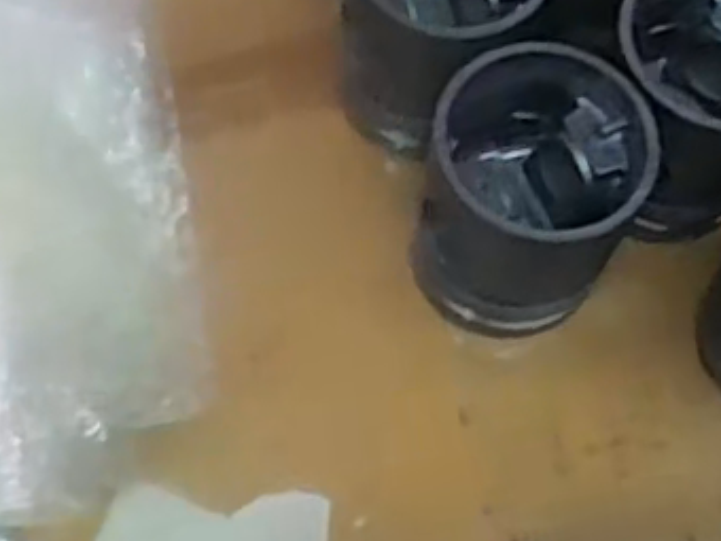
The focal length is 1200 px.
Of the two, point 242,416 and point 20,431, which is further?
point 242,416

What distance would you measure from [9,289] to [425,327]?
0.663ft

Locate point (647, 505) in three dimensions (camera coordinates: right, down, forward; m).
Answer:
(0.130, 0.106, 0.540)

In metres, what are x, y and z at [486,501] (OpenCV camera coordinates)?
(0.057, 0.104, 0.541)

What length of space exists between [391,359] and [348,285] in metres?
0.043

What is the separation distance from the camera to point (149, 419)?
47.3cm

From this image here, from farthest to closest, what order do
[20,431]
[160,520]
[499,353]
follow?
[499,353] → [160,520] → [20,431]

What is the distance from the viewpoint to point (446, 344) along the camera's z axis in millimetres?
571

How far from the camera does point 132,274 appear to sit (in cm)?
47.5

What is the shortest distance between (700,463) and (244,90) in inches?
11.56

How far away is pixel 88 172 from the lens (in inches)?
18.49

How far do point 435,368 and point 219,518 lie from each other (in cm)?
12.2

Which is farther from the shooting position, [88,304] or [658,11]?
[658,11]

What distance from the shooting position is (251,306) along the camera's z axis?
1.869 feet

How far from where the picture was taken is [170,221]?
0.480 metres

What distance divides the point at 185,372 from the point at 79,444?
54 millimetres

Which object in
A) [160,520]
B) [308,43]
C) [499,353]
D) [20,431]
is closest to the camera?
[20,431]

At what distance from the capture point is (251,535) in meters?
0.523

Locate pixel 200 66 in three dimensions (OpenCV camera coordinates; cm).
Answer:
(-8.4, -10.7, 63.5)

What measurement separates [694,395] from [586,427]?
0.185ft

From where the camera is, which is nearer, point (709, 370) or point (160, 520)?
point (160, 520)

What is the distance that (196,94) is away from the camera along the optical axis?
618 mm

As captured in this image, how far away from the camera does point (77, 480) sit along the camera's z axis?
442mm
